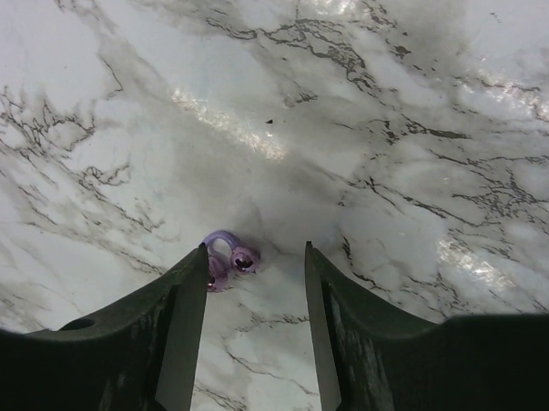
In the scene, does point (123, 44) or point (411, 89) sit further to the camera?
point (123, 44)

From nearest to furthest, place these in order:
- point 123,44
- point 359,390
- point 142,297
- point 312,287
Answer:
point 359,390, point 142,297, point 312,287, point 123,44

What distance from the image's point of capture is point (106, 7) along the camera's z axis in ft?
0.480

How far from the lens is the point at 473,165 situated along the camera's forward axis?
12.6 centimetres

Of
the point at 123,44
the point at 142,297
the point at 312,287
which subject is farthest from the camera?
the point at 123,44

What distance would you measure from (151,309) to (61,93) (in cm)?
13.7

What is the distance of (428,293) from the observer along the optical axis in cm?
14.9

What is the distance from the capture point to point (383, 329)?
0.066 m

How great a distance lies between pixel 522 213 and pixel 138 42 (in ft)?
0.533

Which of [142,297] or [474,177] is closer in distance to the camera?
[142,297]

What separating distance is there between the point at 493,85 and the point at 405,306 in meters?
0.093

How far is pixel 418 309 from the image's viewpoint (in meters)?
0.153

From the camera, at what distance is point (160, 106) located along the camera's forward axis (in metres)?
0.155

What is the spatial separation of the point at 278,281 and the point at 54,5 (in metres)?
0.158

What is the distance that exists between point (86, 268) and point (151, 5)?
14.8cm

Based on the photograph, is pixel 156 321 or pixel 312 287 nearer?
pixel 156 321

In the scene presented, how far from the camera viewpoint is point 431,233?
139 millimetres

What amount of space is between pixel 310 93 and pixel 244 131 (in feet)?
0.103

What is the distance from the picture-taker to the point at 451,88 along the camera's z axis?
12.0cm

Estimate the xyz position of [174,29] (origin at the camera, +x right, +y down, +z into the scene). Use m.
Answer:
(-0.040, -0.070, 0.141)

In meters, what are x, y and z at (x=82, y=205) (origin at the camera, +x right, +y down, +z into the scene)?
(-0.104, 0.000, 0.191)

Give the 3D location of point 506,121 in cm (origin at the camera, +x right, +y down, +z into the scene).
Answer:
(7.7, -2.8, 11.9)

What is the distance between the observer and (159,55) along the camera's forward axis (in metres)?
0.147
